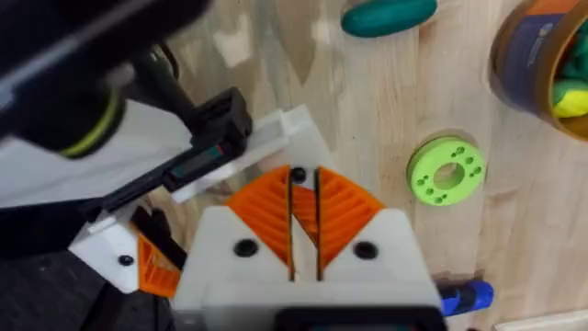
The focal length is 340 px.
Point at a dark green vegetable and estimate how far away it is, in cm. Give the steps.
Location: (388, 16)
Edges: (341, 18), (428, 18)
Apparent size = 428 - 341 = 87 px
Actual size ~ 8.0 cm
Distance from the camera = focal length * actual size / apparent size = 340 * 8.0 / 87 = 31.3 cm
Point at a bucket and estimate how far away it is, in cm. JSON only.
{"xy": [537, 50], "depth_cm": 28.3}
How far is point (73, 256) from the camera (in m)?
1.496
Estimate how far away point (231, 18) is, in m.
0.323
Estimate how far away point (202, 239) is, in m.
0.142
